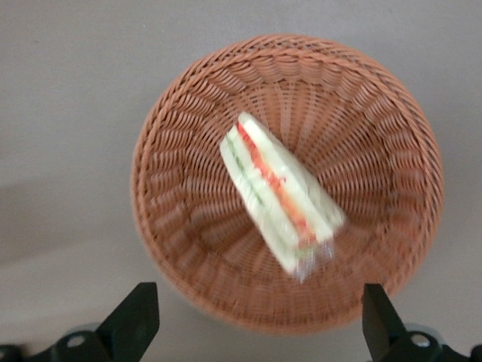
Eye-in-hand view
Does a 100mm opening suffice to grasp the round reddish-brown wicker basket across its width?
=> No.
